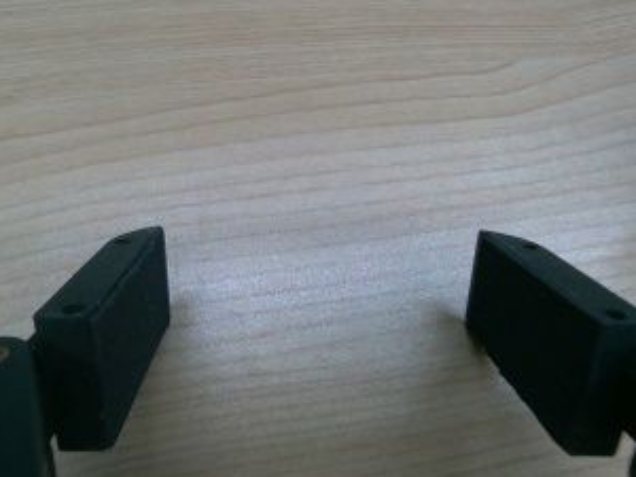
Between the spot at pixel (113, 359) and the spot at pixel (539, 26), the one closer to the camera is the spot at pixel (113, 359).
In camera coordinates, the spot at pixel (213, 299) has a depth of 11 cm.
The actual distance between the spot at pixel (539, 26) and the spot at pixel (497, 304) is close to 12 cm.
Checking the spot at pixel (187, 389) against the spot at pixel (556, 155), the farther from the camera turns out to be the spot at pixel (556, 155).
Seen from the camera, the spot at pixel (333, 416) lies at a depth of 10 cm.
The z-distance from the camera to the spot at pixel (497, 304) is 9 cm.
